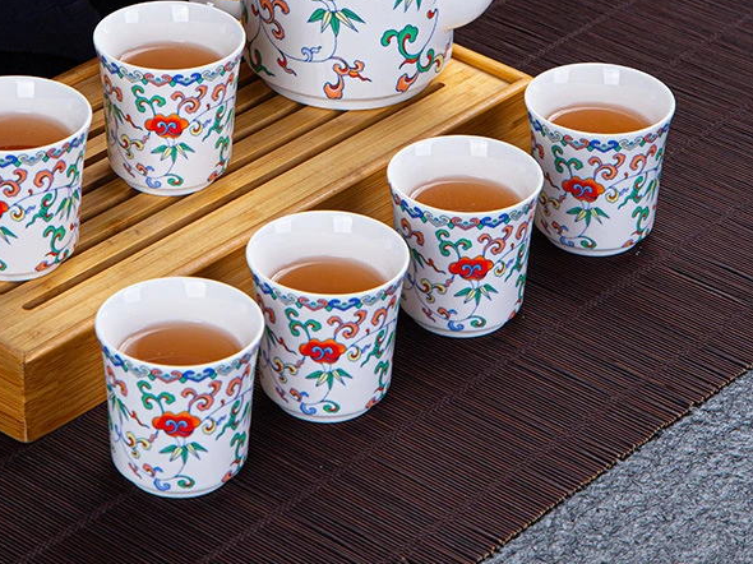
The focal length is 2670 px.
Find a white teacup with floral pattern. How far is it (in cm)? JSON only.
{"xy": [179, 400], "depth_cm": 109.3}
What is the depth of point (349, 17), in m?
1.273
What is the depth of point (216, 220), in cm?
123.0
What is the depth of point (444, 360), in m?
1.206
